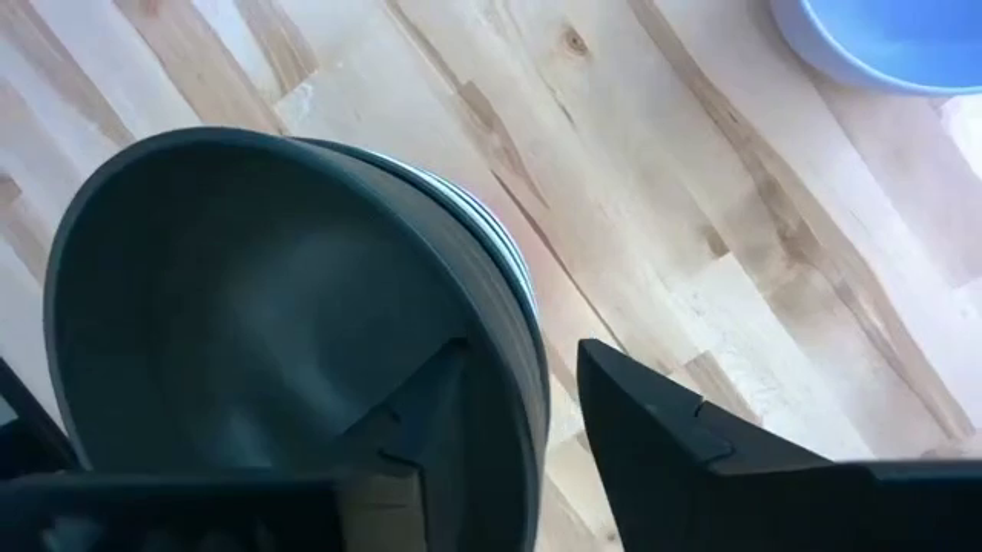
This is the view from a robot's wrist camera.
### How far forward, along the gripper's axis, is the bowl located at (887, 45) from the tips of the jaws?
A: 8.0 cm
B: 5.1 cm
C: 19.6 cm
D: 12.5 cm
C

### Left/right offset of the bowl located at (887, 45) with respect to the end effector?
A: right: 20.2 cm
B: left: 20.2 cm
A

